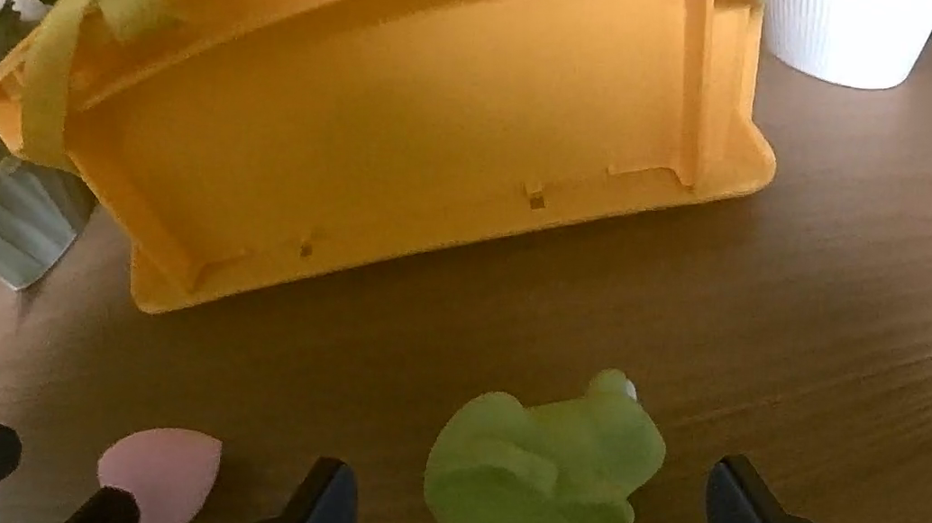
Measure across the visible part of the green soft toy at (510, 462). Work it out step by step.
Real size ~ 5.1 cm
Edge pixels: (430, 454), (649, 478)
Size in the image = sqrt((649 - 430)**2 + (478 - 454)**2) = 220 px
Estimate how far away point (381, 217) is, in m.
0.21
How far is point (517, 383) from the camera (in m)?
0.18
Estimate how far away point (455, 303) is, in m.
0.20
